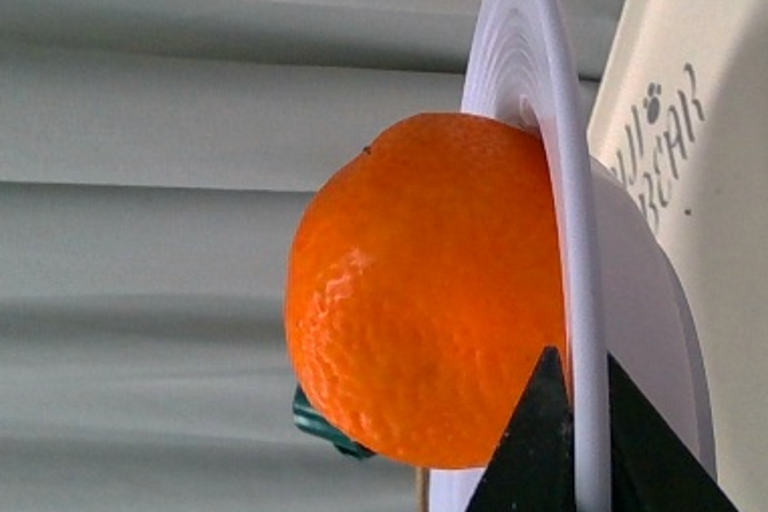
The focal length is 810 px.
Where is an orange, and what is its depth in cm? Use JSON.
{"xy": [426, 261], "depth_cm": 13.4}
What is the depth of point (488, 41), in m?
0.183
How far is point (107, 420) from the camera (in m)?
0.614
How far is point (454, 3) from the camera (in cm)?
39.7
